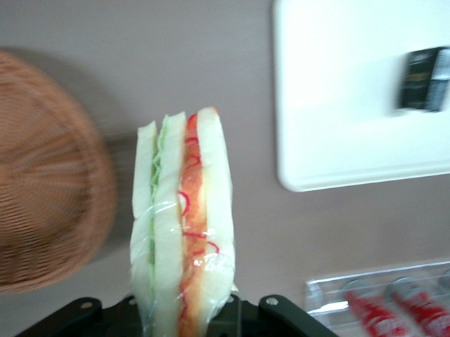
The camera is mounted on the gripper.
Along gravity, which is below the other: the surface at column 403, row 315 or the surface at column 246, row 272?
The surface at column 246, row 272
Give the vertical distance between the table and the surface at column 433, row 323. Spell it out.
Eight centimetres
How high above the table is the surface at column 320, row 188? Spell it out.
Zero centimetres
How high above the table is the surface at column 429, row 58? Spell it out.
Five centimetres
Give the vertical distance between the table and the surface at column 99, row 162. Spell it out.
Five centimetres
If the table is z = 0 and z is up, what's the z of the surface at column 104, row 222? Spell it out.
Five centimetres
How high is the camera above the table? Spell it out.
Thirty-six centimetres
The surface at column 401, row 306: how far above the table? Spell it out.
Four centimetres
